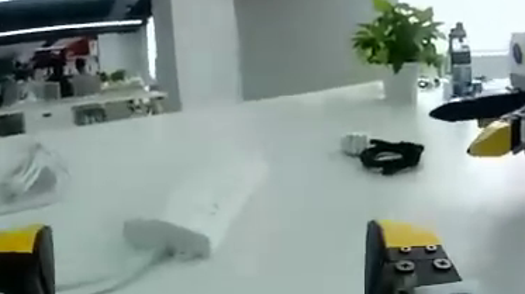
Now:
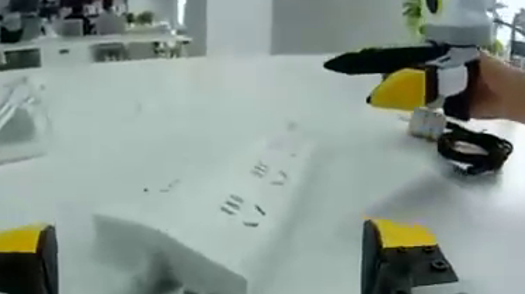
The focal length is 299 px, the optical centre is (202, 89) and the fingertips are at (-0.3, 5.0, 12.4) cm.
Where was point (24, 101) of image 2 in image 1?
[47, 162]
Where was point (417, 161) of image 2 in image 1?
[344, 170]
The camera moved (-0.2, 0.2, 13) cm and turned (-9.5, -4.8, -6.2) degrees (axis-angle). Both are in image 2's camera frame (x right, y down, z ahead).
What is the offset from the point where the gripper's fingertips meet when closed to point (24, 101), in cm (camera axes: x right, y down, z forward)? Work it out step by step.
Same point in image 1: (47, 162)
Lens distortion: noticeable, but triangulation still works here
Without the rotation = (47, 162) rotated by (9.5, 4.8, 6.2) degrees = (76, 95)
Shift in x = 76 - 24 = 52 px
Pixels from centre = 76 - 202 = -126 px
Depth = (focal length · move right - pixels from centre · move ahead) / shift = (299 · (-0.2) - (-126) · 13) / 52 = (-59.8 - (-1638)) / 52 = 1578.2 / 52 = 30.4 cm
Right of the camera ≈ -20.7 cm
Down from the camera ≈ 1.5 cm
From the fingertips = (right, down, depth) - fingertips = (-20.7, 1.5, 30.4) - (-0.3, 5.0, 12.4) = (-20.4, -3.5, 18.0) cm
Would the fingertips close on that exact spot? no
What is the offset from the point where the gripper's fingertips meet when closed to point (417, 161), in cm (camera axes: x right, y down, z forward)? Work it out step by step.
Same point in image 1: (344, 170)
Lens distortion: too large to triangulate
Estimated depth ≈ 24.0 cm
Right of the camera ≈ 22.0 cm
Down from the camera ≈ 7.3 cm
From the fingertips = (right, down, depth) - fingertips = (22.0, 7.3, 24.0) - (-0.3, 5.0, 12.4) = (22.3, 2.3, 11.6) cm
Would the fingertips close on that exact spot? no
